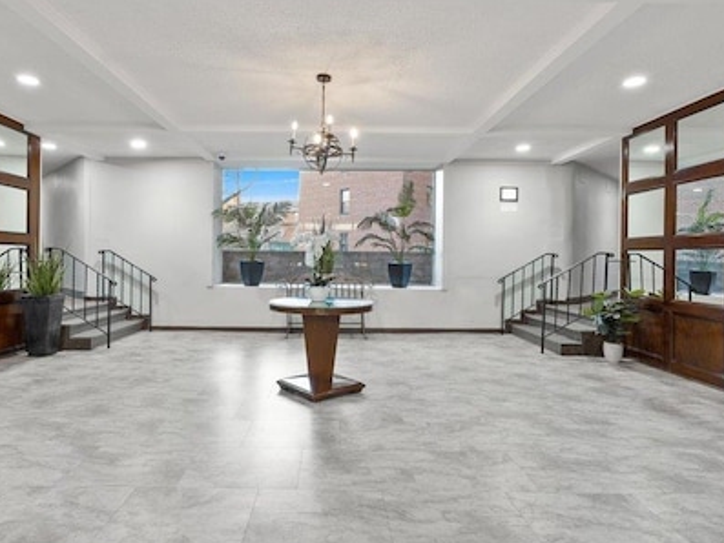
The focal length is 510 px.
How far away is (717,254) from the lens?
559 cm

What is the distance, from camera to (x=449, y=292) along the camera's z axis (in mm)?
9071

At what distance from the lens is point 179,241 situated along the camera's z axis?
8.78 meters

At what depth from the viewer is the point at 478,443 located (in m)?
3.60

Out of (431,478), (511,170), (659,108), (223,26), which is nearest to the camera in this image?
(431,478)

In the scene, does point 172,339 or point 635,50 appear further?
point 172,339

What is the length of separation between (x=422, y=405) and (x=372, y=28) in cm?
312

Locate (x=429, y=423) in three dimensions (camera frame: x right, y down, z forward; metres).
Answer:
(0.50, 1.17, 4.01)

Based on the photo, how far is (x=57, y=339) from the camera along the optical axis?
653 cm

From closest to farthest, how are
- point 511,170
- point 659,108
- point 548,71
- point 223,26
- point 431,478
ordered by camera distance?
point 431,478
point 223,26
point 548,71
point 659,108
point 511,170

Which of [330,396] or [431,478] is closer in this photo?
[431,478]

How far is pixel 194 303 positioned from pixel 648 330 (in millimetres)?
6877

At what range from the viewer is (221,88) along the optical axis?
5150 millimetres

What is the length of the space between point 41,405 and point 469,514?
12.0ft

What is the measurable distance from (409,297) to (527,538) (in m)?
6.66

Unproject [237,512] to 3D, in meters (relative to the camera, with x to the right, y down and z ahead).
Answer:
(-0.61, 1.18, 2.49)

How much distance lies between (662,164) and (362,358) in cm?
457

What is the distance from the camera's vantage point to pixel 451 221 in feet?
29.8

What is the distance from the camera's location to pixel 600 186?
9.64 meters

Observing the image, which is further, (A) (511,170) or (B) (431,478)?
(A) (511,170)

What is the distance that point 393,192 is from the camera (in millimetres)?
9793

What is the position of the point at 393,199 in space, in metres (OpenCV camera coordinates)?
(0.56, -1.39, 9.80)

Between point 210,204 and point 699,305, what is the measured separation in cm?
715
